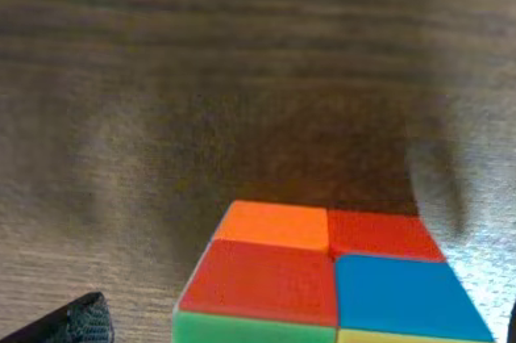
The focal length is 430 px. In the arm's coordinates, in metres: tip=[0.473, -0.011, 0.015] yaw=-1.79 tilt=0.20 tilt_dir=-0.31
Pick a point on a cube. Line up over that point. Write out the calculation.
Cube: pixel (333, 320)
Where the gripper would land: (314, 271)
Offset right in the image ≈ 0.002 m
Offset up in the image ≈ 0.018 m, after correcting for the viewing angle (in raw pixels, the point is below the landing spot)
Image right, in the arm's axes = (cos(yaw), sin(yaw)) = (cos(-1.79), sin(-1.79)) = (-0.217, -0.976)
Image up, in the arm's axes = (-sin(yaw), cos(yaw)) = (0.976, -0.217)
Move = offset right * image right + offset up * image up = 0.002 * (-0.217, -0.976) + 0.018 * (0.976, -0.217) = (0.017, -0.006) m
New position = tip + move = (0.473, -0.011) + (0.017, -0.006) = (0.490, -0.017) m
Length of the move = sqrt(0.017^2 + (-0.006)^2) = 0.018 m
Lined up already (within 0.02 m)? 0.018 < 0.02, so yes
